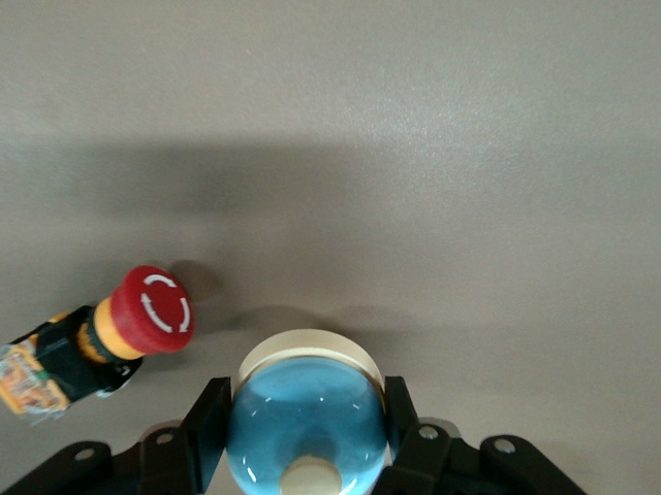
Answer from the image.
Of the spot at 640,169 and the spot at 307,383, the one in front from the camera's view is the spot at 307,383.
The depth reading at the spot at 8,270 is eighteen centimetres.
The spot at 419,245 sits eighteen centimetres from the camera.
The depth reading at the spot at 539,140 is seventeen centimetres.
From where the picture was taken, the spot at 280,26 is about sixteen centimetres away.
